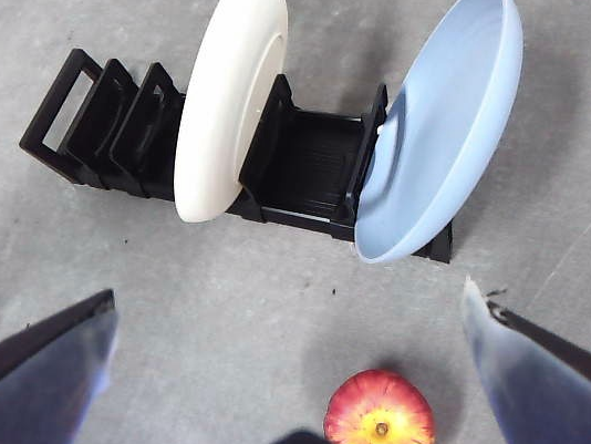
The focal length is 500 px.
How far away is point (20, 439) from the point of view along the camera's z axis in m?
0.090

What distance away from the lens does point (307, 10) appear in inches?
21.50

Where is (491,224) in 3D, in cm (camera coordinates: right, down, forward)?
(15.6, 0.2, 39.9)

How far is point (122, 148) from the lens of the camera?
451mm

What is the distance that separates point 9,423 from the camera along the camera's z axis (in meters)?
0.087

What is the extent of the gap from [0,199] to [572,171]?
1.872 ft

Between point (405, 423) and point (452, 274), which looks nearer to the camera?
point (405, 423)

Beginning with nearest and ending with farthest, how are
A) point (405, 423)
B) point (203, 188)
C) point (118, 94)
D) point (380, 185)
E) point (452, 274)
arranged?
point (405, 423) < point (203, 188) < point (452, 274) < point (380, 185) < point (118, 94)

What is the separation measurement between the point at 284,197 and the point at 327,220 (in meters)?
0.056

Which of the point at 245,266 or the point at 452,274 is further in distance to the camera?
the point at 245,266

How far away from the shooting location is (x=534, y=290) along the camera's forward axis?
371 mm

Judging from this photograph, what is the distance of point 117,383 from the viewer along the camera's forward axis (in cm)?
43.1

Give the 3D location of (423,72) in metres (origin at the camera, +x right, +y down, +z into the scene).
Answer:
(0.105, -0.123, 0.408)

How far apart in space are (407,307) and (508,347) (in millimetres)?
287

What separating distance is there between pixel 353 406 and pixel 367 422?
0.013m

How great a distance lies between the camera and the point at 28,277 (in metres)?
0.502

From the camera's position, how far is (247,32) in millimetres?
306

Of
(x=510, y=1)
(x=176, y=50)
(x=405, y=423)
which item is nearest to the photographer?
(x=510, y=1)

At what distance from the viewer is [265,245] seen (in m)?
0.447

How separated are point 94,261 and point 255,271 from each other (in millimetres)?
167

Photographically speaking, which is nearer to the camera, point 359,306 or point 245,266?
point 359,306

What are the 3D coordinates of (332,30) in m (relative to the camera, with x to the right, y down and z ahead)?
(0.039, -0.203, 0.525)

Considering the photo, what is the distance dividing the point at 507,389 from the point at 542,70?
0.405 metres
